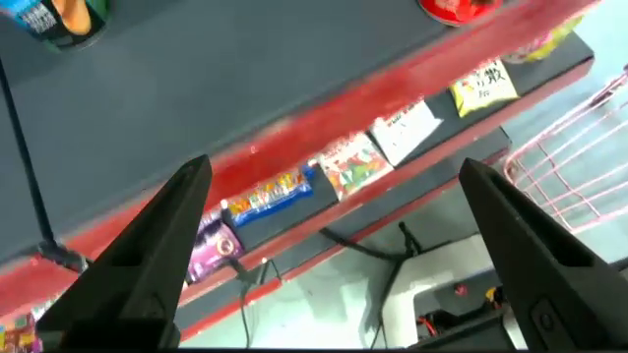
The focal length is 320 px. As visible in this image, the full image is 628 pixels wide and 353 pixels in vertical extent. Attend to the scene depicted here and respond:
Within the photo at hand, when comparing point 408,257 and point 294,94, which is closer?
point 294,94

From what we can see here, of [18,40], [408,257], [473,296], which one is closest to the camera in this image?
[18,40]

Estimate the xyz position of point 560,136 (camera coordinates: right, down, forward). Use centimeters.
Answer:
(87.4, -14.3, 113.2)

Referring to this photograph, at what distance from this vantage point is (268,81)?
240 mm

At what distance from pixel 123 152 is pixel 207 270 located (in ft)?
1.377

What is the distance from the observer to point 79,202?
22.5 cm

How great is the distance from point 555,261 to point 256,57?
0.746 feet

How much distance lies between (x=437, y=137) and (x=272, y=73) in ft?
1.638

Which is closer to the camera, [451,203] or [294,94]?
[294,94]

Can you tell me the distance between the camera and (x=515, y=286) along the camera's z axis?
94 millimetres

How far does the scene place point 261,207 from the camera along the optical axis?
60.5 cm

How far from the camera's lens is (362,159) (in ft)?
2.057

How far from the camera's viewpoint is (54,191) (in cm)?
23.0

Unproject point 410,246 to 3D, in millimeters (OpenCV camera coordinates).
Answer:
(320, 232, 1054)

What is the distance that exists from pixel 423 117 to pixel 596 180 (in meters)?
0.882

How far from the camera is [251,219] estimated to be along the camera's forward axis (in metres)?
0.616

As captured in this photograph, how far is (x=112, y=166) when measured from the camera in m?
0.231

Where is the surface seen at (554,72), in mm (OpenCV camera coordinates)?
(508, -220, 677)

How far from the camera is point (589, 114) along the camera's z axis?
1147 mm

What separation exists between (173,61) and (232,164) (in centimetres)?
9.9

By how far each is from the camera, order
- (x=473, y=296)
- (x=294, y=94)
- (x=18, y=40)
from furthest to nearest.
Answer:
(x=473, y=296) > (x=18, y=40) > (x=294, y=94)

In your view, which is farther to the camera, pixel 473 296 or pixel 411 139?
pixel 473 296

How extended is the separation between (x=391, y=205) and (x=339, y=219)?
0.172 m
